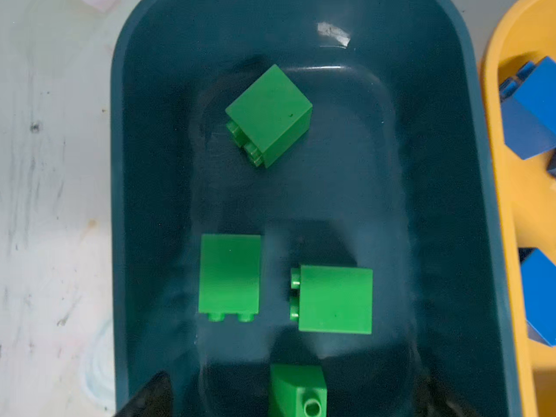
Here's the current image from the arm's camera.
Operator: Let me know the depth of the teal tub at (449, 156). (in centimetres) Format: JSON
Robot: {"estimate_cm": 14.5}
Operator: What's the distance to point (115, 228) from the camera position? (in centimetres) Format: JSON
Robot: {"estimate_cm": 12.7}
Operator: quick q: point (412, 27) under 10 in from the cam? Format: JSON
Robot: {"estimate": true}
